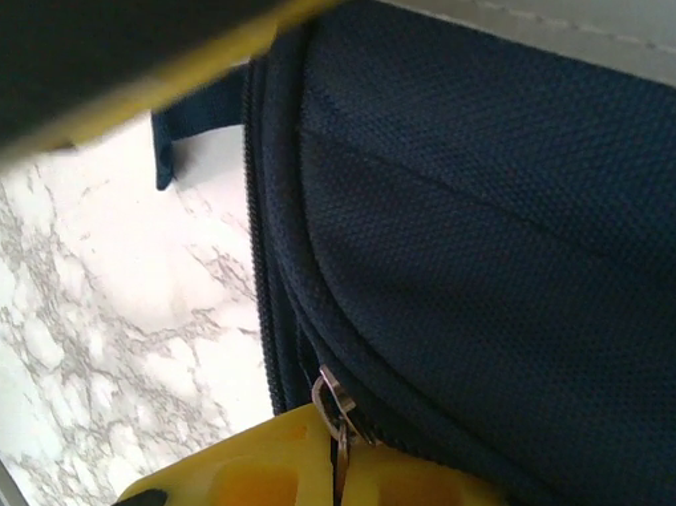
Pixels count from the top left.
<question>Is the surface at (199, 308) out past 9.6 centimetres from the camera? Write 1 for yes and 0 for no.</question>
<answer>1</answer>
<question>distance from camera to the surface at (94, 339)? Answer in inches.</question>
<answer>10.5 inches.</answer>
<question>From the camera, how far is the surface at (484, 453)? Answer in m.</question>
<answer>0.066 metres.</answer>
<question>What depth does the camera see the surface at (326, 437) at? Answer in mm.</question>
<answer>79 millimetres.</answer>
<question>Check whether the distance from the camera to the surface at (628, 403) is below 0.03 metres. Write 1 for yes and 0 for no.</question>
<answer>0</answer>
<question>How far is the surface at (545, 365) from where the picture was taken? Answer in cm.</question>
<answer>6.2 centimetres.</answer>
